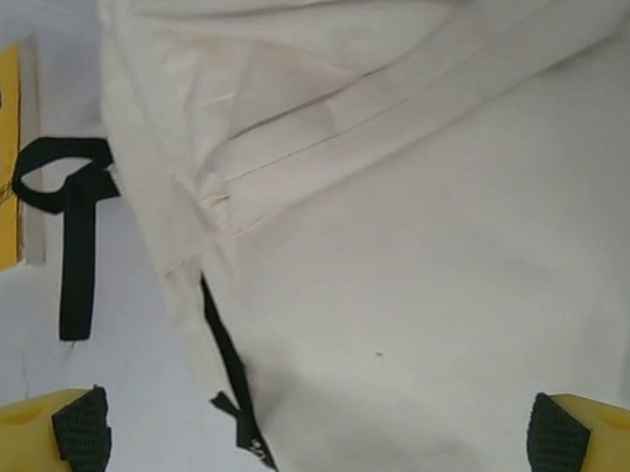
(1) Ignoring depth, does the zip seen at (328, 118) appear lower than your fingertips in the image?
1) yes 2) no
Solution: 2)
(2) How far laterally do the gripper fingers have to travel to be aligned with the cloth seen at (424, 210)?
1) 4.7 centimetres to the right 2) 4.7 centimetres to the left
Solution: 1)
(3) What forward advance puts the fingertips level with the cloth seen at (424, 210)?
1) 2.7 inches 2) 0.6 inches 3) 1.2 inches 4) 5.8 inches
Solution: 4)
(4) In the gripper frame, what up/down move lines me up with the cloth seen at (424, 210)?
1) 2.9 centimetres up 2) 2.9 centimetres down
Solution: 2)
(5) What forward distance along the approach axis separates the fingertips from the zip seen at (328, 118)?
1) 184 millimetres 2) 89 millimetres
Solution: 1)
